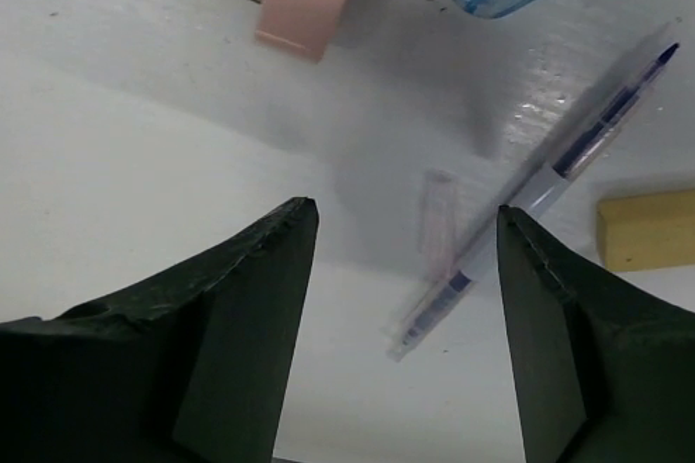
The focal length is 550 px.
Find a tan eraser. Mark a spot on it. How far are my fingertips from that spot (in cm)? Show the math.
Where the fingertips would meet: pixel (402, 214), depth: about 14.9 cm
Tan eraser: pixel (652, 231), depth: about 16.4 cm
Ahead = object depth - fingertip depth = 16.4 - 14.9 = 1.5 cm
Right of the fingertips: about 7.4 cm
Down from the fingertips: about 0.7 cm
Distance = sqrt(ahead^2 + right^2 + down^2) = sqrt(1.5^2 + 7.4^2 + 0.7^2) = 7.6 cm
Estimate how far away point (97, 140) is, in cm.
15.8
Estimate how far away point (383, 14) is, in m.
0.14
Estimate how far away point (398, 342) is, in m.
0.21
